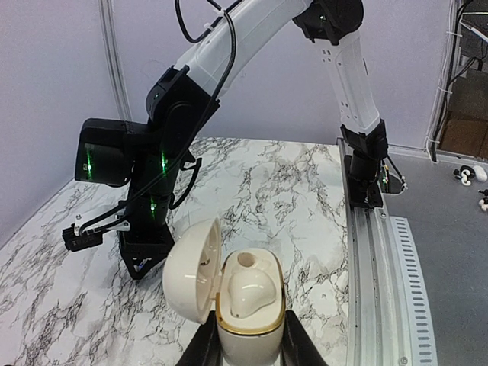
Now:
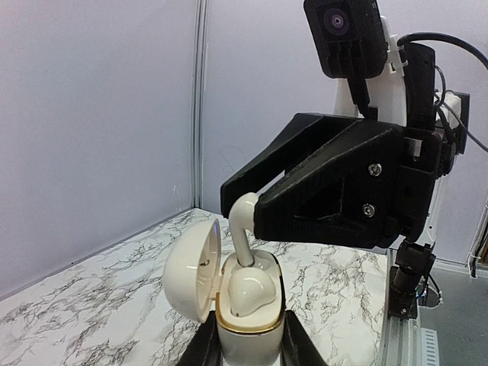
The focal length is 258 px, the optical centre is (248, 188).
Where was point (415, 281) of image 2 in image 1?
[373, 167]
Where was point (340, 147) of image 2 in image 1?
moved
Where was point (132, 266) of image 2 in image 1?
[69, 214]
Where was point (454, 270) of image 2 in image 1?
[414, 155]
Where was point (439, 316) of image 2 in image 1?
[407, 203]
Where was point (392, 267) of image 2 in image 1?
[345, 156]
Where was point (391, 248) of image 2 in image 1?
[341, 137]
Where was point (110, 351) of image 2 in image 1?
[62, 312]
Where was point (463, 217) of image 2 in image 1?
[416, 100]
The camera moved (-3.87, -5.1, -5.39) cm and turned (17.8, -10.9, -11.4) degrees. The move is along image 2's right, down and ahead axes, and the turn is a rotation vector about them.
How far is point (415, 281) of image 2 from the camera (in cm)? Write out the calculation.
In image 1: (373, 167)
Lens distortion: too large to triangulate
Depth: about 46.2 cm
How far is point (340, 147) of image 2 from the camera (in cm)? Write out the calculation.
In image 1: it moved, so can't triangulate
Depth: about 10.4 cm
